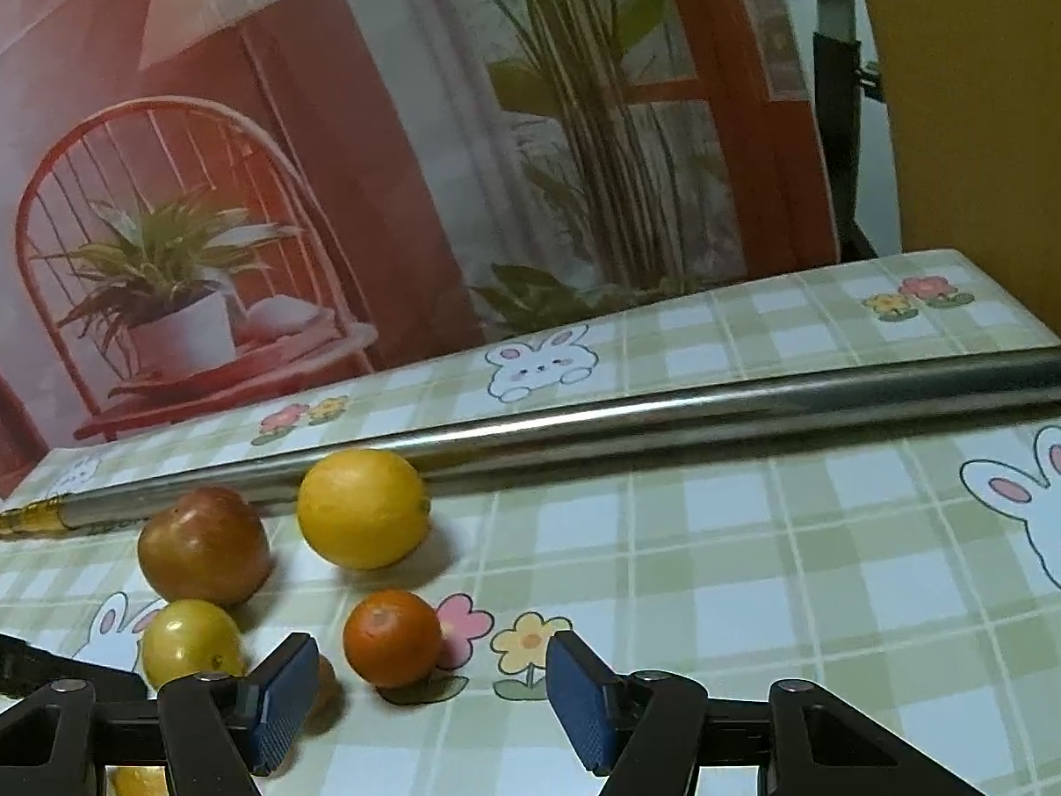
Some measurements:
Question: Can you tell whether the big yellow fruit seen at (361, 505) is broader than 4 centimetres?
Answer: Yes

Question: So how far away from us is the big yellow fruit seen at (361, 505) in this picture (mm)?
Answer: ~280 millimetres

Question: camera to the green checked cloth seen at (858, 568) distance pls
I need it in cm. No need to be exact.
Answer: ~20 centimetres

